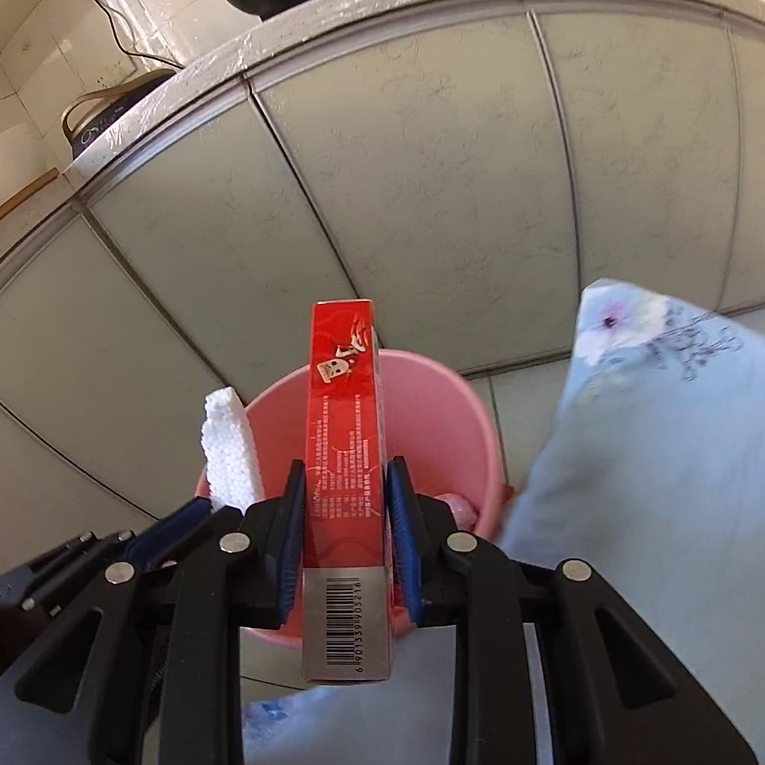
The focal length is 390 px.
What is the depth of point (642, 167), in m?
0.40
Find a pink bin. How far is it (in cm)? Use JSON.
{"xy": [437, 422], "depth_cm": 30.6}
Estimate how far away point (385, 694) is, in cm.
14.0
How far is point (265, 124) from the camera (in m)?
0.45
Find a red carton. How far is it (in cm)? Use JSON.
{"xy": [346, 580], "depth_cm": 9.6}
